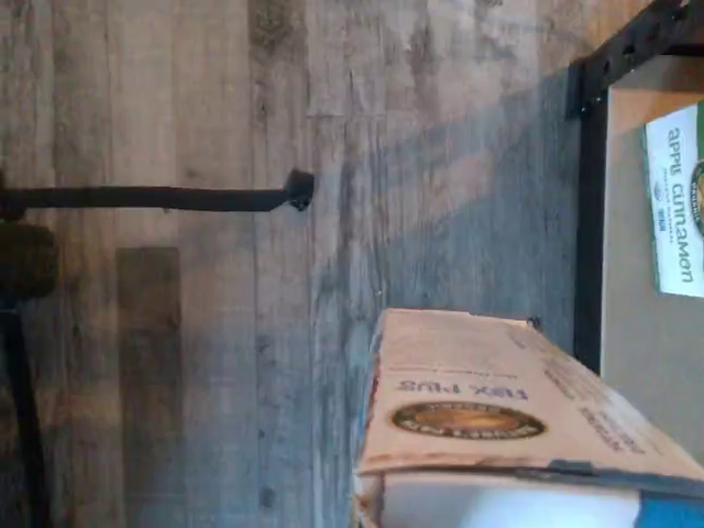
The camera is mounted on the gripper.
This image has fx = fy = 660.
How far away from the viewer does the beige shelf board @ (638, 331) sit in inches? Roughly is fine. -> about 19 inches
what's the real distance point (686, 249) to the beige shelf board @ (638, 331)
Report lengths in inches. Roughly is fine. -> about 3 inches
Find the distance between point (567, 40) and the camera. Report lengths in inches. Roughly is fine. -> about 22 inches
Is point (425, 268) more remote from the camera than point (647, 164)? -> yes
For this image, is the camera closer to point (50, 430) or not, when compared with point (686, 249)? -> no
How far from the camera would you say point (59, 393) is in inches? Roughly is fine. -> about 23 inches
